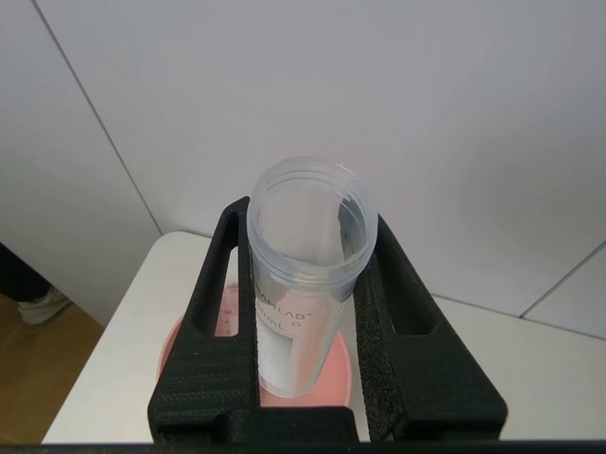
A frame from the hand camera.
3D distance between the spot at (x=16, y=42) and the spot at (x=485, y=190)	362 mm
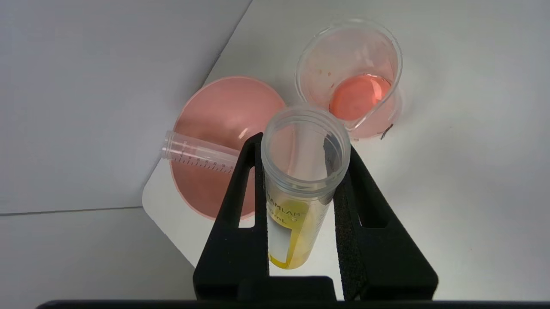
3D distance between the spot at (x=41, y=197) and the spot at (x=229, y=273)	352 mm
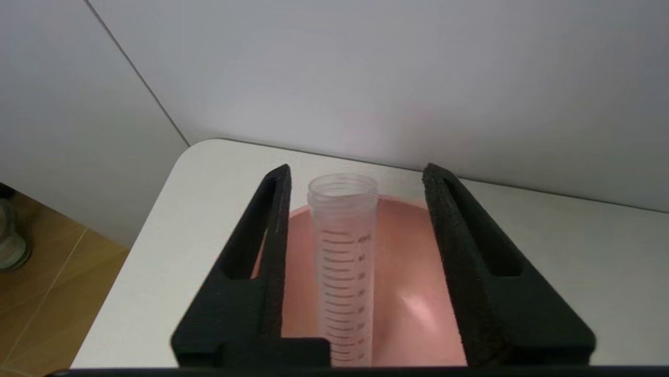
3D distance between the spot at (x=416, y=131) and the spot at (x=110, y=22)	199 mm
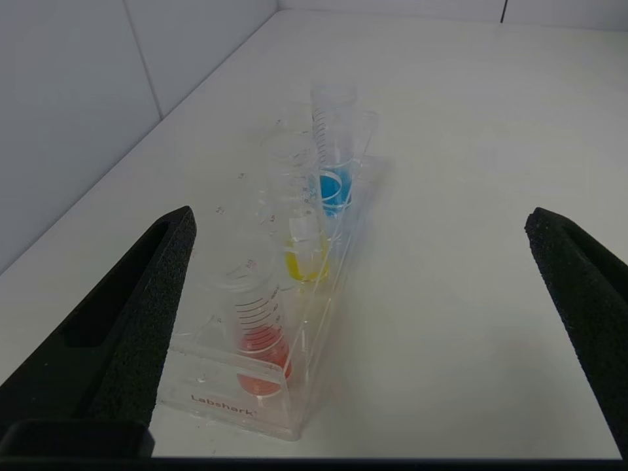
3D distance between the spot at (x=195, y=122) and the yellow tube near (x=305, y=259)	283 mm
